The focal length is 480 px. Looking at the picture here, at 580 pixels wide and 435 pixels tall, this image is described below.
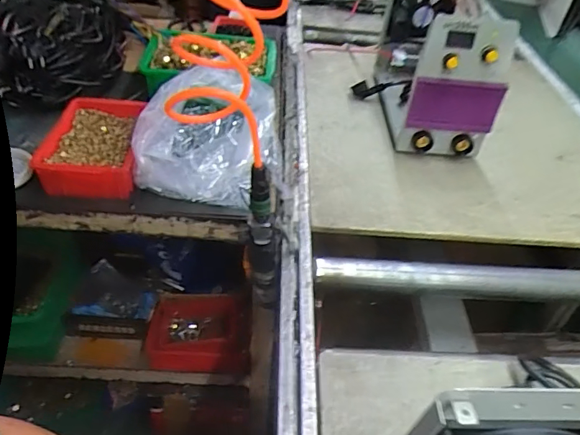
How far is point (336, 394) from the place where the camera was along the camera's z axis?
20.40 inches

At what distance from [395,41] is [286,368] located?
0.791 m

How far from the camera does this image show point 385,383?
20.96 inches

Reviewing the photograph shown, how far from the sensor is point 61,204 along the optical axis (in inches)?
26.68

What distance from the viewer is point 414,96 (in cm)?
79.5

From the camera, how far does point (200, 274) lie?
40.23 inches

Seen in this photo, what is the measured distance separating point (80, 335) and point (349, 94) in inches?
29.82

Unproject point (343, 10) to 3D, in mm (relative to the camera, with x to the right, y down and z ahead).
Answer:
(152, -591, 1363)

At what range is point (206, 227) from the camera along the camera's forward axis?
0.693 metres

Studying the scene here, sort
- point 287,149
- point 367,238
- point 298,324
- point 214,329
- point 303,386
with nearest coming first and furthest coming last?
1. point 303,386
2. point 298,324
3. point 367,238
4. point 287,149
5. point 214,329

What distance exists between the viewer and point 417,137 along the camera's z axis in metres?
0.850

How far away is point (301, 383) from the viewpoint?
53.5 cm

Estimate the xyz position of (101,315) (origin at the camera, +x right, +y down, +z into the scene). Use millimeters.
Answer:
(-382, 199, 967)

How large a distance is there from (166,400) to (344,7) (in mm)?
1134

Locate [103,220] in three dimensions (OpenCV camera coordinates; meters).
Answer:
(-0.265, 0.004, 0.680)

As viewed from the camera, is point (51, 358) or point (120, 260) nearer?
point (51, 358)

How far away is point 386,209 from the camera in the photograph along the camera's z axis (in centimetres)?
75.6

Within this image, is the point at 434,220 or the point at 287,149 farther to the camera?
the point at 287,149

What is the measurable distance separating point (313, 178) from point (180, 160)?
0.703ft

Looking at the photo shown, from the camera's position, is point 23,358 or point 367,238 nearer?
point 367,238

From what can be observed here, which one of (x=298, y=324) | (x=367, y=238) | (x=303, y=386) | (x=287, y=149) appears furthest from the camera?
(x=287, y=149)

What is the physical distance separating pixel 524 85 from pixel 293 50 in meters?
0.545

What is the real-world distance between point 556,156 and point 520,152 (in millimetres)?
80
